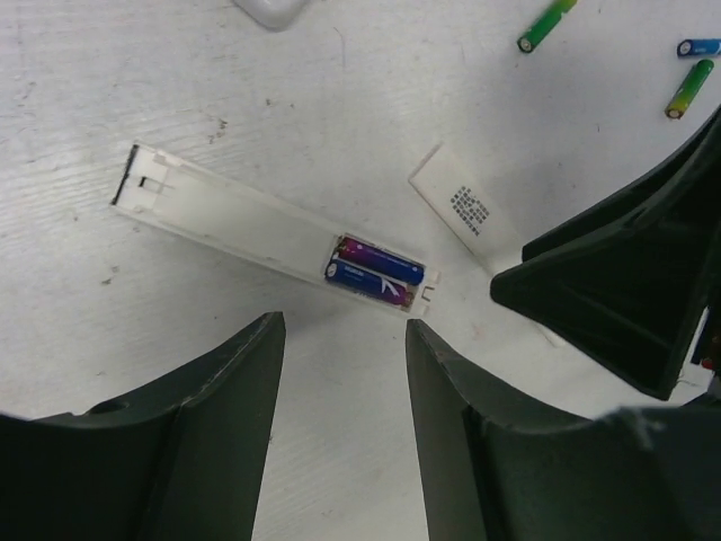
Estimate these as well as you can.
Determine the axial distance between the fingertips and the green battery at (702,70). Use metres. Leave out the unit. 0.210
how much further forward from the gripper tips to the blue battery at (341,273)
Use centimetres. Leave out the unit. 4.4
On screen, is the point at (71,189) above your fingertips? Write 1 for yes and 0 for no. 1
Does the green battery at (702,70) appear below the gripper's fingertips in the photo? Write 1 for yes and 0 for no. 0
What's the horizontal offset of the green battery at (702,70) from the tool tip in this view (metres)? 0.229 right
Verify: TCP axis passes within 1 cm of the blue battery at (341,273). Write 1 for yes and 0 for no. 0
